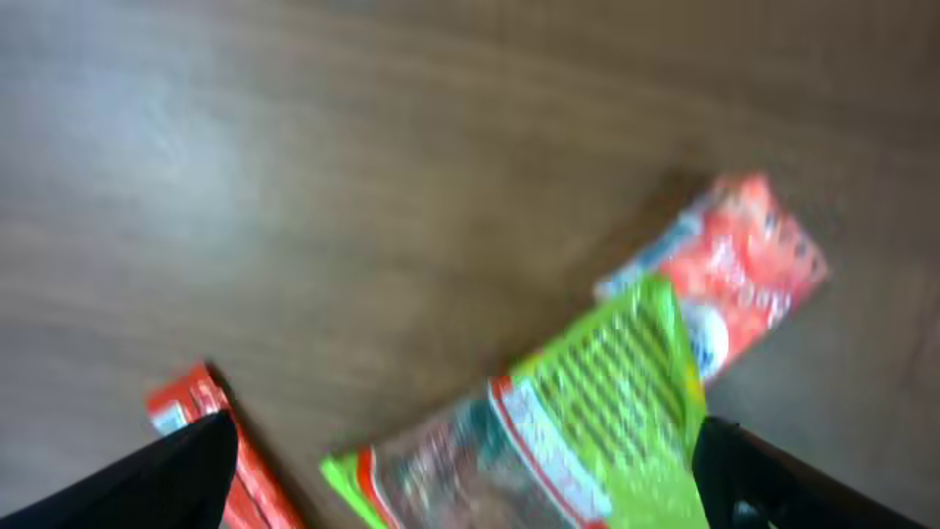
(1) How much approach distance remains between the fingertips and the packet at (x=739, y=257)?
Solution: 0.088 metres
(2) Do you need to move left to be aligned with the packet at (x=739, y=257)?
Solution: no
